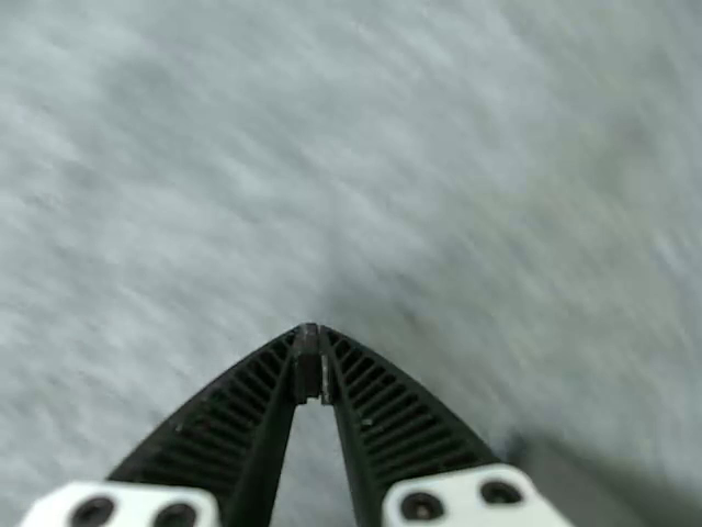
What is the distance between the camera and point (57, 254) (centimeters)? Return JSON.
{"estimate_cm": 11.6}
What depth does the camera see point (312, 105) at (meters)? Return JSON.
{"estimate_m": 0.112}
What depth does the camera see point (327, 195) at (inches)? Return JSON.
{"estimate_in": 4.7}
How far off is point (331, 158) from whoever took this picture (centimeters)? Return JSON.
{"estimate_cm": 11.6}
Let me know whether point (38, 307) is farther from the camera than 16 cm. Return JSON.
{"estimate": false}
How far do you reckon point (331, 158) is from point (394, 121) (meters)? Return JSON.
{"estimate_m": 0.017}
